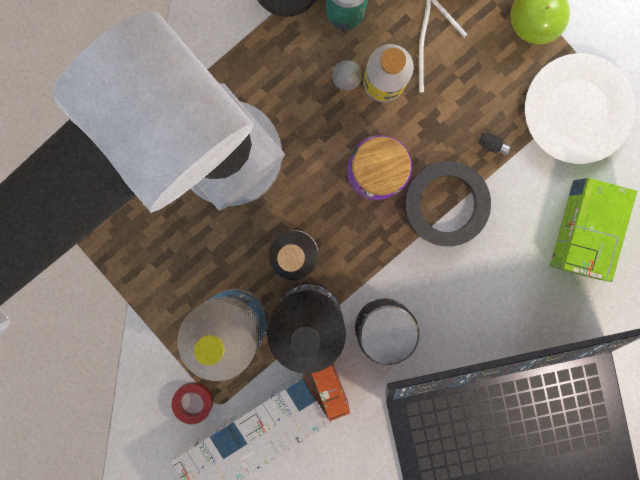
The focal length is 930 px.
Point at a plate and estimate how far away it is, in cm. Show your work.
Position in the image: (580, 108)
Opposite edges: (580, 54), (580, 163)
Size in pixels = 163 - 54 = 109 px
Physical size ~ 14.6 cm
Depth = focal length * physical size / size in pixels = 930 * 14.6 / 109 = 124.6 cm
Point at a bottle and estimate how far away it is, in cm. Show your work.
Position in the image: (293, 255)
Opposite edges: (269, 255), (317, 255)
Size in pixels = 317 - 269 = 48 px
Physical size ~ 5.7 cm
Depth = focal length * physical size / size in pixels = 930 * 5.7 / 48 = 110.4 cm
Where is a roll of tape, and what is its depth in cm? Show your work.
Position in the image: (478, 197)
Opposite edges: (404, 204), (490, 204)
Size in pixels = 490 - 404 = 86 px
Physical size ~ 11.5 cm
Depth = focal length * physical size / size in pixels = 930 * 11.5 / 86 = 124.4 cm
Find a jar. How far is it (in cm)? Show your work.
Position in the image: (386, 331)
Opposite edges: (362, 308), (410, 355)
Size in pixels = sqrt((410 - 362)**2 + (355 - 308)**2) = 67 px
Physical size ~ 8.6 cm
Depth = focal length * physical size / size in pixels = 930 * 8.6 / 67 = 119.4 cm
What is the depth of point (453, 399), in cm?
126.0
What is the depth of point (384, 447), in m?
1.27
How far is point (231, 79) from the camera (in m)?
1.27
